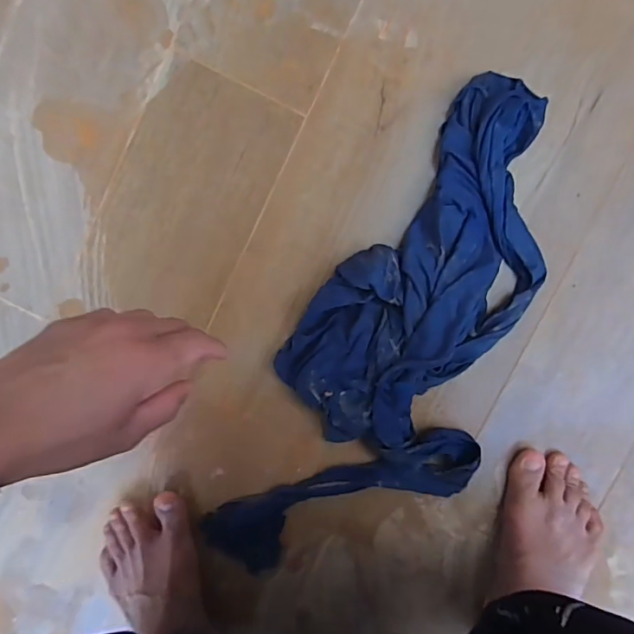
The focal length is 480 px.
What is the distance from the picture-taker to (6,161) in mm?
493

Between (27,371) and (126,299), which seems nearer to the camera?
(27,371)

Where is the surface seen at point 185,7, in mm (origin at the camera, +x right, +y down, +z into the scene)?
(-128, -301, 476)

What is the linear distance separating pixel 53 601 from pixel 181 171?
48.7 centimetres

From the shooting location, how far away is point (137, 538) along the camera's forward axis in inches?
19.42

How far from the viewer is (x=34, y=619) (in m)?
0.54

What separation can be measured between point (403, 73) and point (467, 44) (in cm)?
6.6

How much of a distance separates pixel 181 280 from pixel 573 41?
44.8cm

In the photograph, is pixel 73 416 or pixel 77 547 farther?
pixel 77 547

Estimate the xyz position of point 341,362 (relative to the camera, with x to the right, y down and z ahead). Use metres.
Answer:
(0.023, 0.044, 0.464)

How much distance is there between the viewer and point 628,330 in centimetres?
48.8

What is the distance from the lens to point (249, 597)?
0.53 meters

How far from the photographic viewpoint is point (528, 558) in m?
0.46

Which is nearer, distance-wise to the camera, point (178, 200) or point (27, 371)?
point (27, 371)

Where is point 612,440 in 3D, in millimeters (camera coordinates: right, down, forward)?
(307, 128, 497)

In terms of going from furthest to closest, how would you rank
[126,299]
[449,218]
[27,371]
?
[126,299], [449,218], [27,371]

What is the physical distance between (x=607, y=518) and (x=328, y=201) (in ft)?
1.44

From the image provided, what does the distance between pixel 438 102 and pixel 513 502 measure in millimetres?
406

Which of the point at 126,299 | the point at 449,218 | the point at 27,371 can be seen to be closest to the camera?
the point at 27,371

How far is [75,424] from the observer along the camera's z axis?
0.835ft

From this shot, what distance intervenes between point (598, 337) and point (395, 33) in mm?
363

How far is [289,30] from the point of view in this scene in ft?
1.55

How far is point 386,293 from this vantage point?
447 mm
